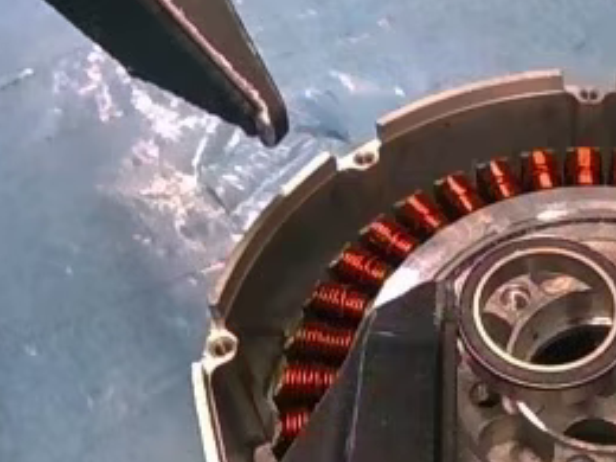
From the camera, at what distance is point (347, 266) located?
11.4 centimetres

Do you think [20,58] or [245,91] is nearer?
[245,91]

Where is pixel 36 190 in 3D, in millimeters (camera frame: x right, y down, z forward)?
(-50, -8, 182)

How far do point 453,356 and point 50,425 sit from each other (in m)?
0.085

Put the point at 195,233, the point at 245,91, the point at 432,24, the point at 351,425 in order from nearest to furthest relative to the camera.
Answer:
the point at 351,425, the point at 245,91, the point at 195,233, the point at 432,24

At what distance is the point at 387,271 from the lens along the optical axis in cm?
11.3

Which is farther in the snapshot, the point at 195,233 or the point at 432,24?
the point at 432,24

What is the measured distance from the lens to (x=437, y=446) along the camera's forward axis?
0.071m

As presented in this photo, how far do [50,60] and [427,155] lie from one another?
11.0 cm

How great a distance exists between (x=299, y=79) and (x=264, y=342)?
0.284ft

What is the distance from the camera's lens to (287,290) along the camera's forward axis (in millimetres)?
115

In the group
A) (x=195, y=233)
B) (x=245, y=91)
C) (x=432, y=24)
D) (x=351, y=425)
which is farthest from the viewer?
(x=432, y=24)

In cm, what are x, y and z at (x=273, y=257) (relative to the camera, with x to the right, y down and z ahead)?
(-0.4, 0.3, 11.5)

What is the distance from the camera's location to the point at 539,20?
188 mm

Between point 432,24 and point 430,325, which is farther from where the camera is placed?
point 432,24

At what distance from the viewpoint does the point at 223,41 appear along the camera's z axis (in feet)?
0.350

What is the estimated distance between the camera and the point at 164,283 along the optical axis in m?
0.163

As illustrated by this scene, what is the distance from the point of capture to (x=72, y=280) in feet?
0.548

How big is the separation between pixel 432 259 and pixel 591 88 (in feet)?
0.125

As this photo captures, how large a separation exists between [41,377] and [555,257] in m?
0.089

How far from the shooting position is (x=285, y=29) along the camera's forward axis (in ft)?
0.649

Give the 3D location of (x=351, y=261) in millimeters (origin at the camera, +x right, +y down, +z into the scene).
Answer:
(6, 4, 114)
